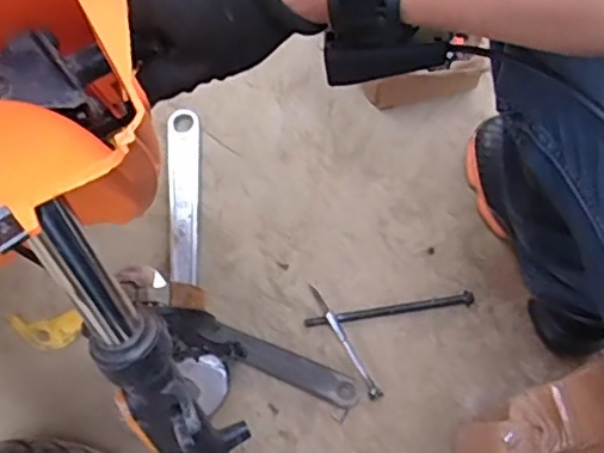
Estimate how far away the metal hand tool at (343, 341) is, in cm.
73.2
